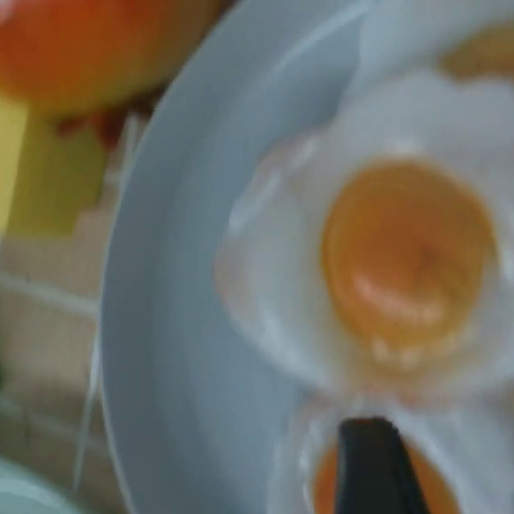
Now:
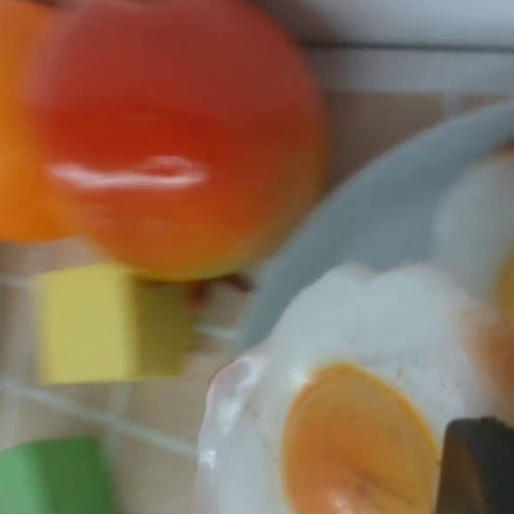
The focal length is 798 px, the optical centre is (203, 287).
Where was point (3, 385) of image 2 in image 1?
out of view
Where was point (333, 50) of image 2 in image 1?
out of view
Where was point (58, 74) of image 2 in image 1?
out of view
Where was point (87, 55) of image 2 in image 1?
out of view
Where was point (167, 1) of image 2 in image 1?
out of view
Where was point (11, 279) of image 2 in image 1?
out of view
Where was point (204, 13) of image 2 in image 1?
out of view
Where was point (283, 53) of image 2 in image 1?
out of view
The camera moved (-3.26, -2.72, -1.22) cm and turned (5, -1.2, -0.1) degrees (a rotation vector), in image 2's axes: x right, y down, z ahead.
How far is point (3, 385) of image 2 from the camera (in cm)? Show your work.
In image 1: out of view, so can't triangulate
Depth by eye ≈ 30.9 cm
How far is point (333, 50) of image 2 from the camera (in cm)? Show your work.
In image 1: out of view, so can't triangulate
Depth by eye ≈ 23.5 cm
